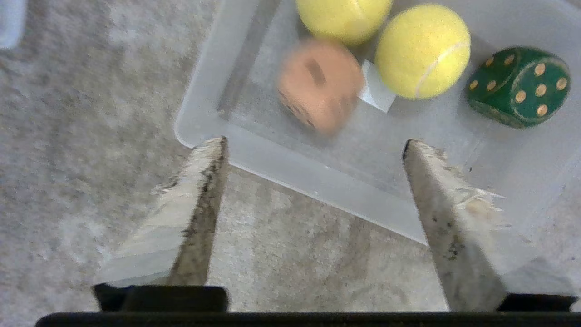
The dark green die at pixel (519, 86) and the point at (256, 213): which one is nearer to the camera?

The dark green die at pixel (519, 86).

Which one's nearer, the point at (518, 138) or the point at (393, 28)?

The point at (393, 28).

how far apart the point at (179, 79) and the dark green die at pixel (519, 86)

11.3 in.

